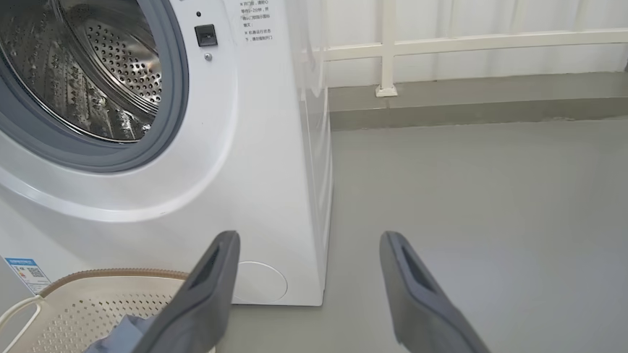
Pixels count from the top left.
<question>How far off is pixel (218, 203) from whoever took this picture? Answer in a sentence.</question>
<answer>The camera's distance to pixel (218, 203) comes out to 47.4 cm.</answer>
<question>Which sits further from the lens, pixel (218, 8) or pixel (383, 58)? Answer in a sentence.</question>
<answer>Comparing how far pixel (383, 58) and pixel (218, 8) are from the camera, the farther is pixel (383, 58).</answer>
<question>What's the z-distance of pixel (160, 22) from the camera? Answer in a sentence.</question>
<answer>From the viewpoint of this photo, pixel (160, 22) is 36.5 cm away.</answer>
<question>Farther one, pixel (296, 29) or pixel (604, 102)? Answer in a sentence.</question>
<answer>Comparing pixel (604, 102) and pixel (296, 29), the more distant object is pixel (604, 102).</answer>
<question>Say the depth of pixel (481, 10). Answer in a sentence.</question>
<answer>Looking through the camera, pixel (481, 10) is about 108.8 cm away.</answer>
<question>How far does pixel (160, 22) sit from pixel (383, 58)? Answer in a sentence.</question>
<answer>The distance of pixel (383, 58) from pixel (160, 22) is about 86.6 cm.</answer>
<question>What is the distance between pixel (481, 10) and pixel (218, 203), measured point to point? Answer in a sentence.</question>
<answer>The real-world distance between pixel (481, 10) and pixel (218, 203) is approximately 102.6 cm.</answer>
